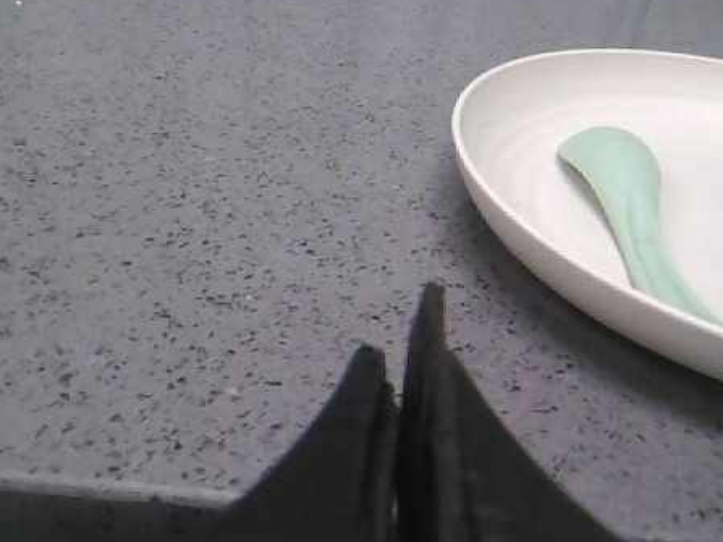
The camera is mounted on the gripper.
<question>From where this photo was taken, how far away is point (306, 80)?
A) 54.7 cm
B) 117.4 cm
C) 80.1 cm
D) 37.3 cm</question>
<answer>D)</answer>
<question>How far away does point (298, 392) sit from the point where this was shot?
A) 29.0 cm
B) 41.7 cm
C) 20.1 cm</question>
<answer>C)</answer>
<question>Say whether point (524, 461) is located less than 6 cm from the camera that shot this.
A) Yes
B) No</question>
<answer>B)</answer>
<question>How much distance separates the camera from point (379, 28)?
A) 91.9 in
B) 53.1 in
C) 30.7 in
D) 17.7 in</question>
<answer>D)</answer>
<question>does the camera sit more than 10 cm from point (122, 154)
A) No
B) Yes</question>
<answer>B)</answer>
